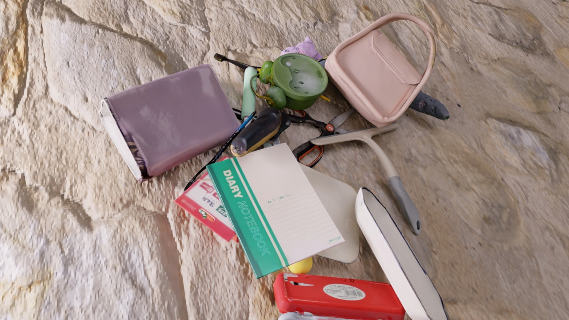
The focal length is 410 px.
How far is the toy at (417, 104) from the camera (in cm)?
92.2
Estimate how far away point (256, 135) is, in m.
0.691
